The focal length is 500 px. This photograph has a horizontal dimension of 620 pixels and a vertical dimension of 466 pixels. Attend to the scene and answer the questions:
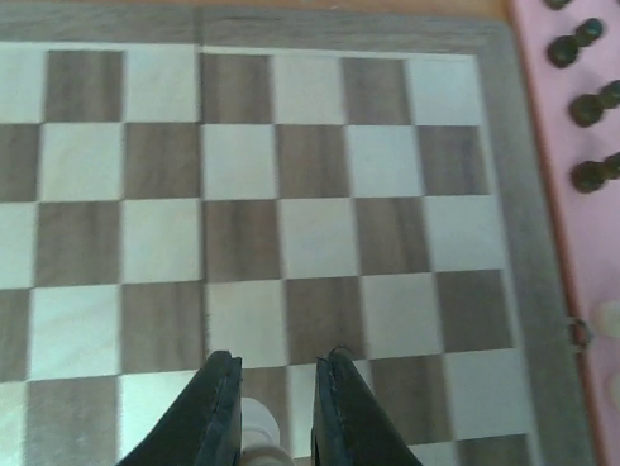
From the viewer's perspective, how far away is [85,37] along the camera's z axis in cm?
18.6

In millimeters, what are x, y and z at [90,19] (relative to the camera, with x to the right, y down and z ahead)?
(-88, -85, 188)

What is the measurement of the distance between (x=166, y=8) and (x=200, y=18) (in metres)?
0.015

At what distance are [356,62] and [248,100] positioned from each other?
0.051m

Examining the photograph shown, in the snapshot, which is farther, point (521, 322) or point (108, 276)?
point (521, 322)

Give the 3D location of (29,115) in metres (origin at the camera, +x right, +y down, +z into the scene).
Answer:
(-0.105, -0.044, 0.177)

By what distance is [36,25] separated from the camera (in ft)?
0.600

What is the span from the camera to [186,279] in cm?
17.8

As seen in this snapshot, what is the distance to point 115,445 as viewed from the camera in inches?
6.43

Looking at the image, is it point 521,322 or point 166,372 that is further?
point 521,322

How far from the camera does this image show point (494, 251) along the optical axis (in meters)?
0.209

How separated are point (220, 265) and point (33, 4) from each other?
128 mm

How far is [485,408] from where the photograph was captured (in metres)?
0.196

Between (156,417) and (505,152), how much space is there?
0.175 meters

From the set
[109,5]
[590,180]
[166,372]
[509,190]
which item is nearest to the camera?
[166,372]

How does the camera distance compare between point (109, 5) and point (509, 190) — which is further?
point (509, 190)

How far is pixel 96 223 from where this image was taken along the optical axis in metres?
0.175

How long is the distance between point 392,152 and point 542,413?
0.384 ft

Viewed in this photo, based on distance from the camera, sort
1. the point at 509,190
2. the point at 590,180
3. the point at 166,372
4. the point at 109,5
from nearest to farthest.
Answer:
the point at 166,372 < the point at 109,5 < the point at 509,190 < the point at 590,180

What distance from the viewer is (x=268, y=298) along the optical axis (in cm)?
18.3

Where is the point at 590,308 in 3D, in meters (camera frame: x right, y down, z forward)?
(0.127, 0.034, 0.235)

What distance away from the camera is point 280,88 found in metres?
0.200
